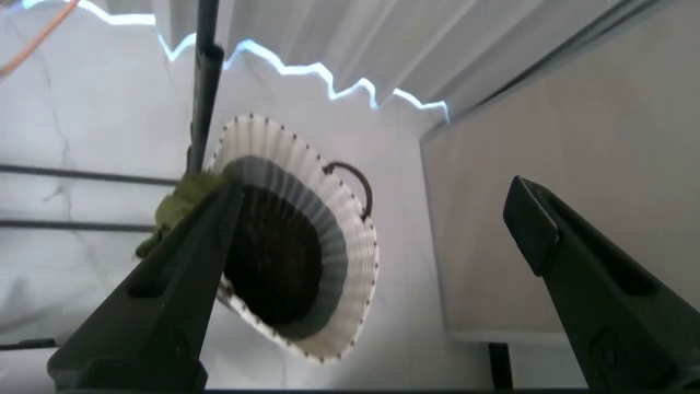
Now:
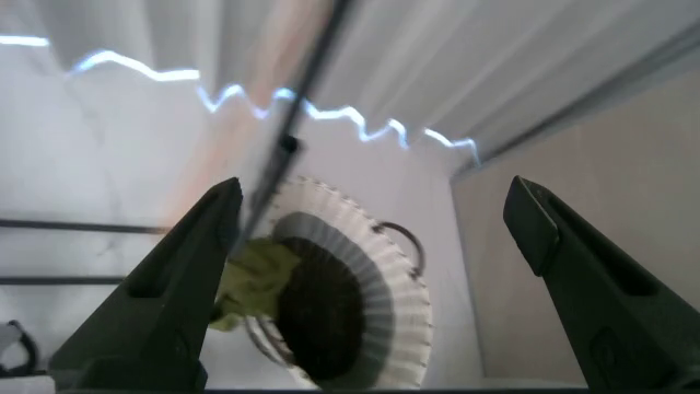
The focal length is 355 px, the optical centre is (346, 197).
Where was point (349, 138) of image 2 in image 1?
[318, 95]
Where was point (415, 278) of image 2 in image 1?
[364, 219]
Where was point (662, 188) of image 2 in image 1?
[616, 139]
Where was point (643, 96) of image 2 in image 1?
[604, 48]
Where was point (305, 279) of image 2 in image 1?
[266, 231]
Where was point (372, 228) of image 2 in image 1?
[323, 169]
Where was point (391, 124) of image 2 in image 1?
[361, 83]
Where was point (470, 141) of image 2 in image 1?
[442, 103]
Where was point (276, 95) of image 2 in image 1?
[240, 47]
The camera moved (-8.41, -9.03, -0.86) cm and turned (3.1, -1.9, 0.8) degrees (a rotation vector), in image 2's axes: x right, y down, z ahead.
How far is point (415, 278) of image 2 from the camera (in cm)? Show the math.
Same point in image 1: (364, 219)
Lens distortion: small
Corrected for the turn = (364, 219) rotated by (-3.1, 1.9, -0.8) degrees = (376, 238)
Shift in y = 238 − 278 = -40 px
Pixels from centre = 238 − 197 = 41 px
Depth = (focal length × move down − pixels from centre × move ahead) / shift = (355 × (-9.03) − 41 × (-0.86)) / (-40) = (-3205.65 − (-35.26)) / (-40) = -3170.39 / (-40) = 79.3 cm
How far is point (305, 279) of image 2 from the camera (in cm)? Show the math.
Same point in image 1: (266, 231)
Lens distortion: small
Corrected for the turn = (266, 231) rotated by (-3.1, 1.9, -0.8) degrees = (278, 251)
Shift in y = 251 − 279 = -28 px
Pixels from centre = 251 − 197 = 54 px
Depth = (focal length × move down − pixels from centre × move ahead) / shift = (355 × (-9.03) − 54 × (-0.86)) / (-28) = (-3205.65 − (-46.44)) / (-28) = -3159.21 / (-28) = 112.8 cm
